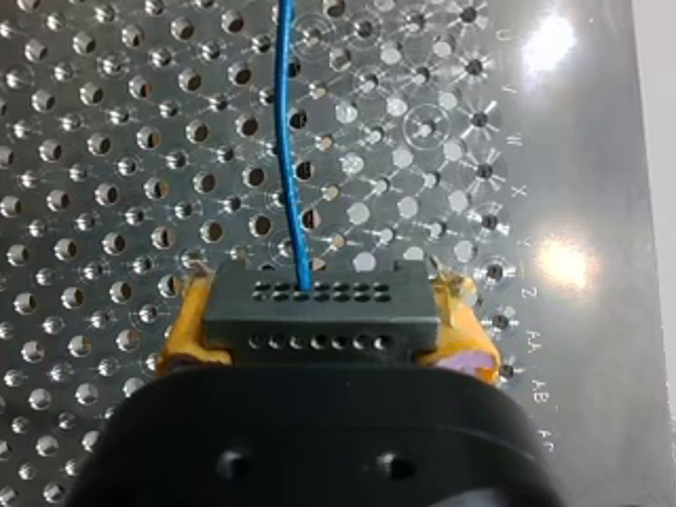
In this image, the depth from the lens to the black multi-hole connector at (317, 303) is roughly 12 centimetres.
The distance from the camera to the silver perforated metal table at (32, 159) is 25 centimetres.
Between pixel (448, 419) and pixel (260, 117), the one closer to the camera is pixel (448, 419).
